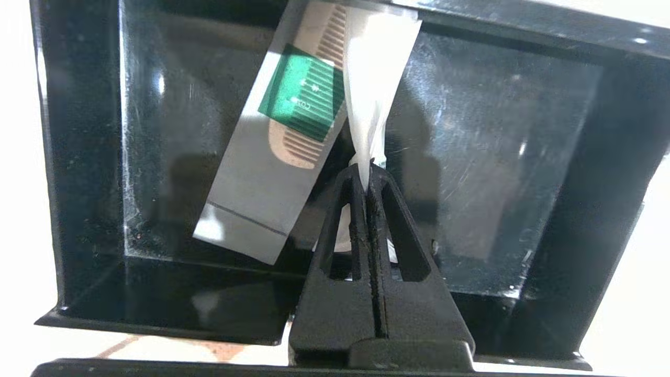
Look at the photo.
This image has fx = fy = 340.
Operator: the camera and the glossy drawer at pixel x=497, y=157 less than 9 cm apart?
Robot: nope
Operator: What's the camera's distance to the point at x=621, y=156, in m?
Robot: around 0.135 m
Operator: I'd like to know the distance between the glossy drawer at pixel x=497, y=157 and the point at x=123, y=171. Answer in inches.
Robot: around 6.6 in
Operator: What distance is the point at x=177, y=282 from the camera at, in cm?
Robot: around 14.9 cm
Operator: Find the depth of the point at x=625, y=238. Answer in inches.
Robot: around 5.1 in
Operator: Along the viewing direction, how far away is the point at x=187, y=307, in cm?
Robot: around 13.6 cm
